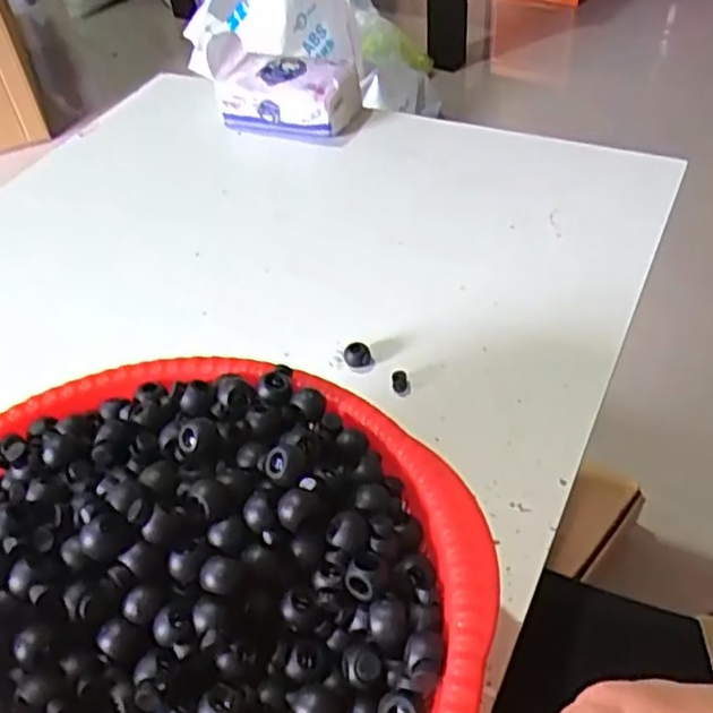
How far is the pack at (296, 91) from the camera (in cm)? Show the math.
Edges: (215, 91), (362, 101)
True size ≈ 12.9 cm
Size in the image = √((362 − 215)² + (101 − 91)²) = 147 px
Focal length ≈ 740 px
Distance = focal length × true size / size in the image = 740 × 12.9 / 147 = 64.9 cm
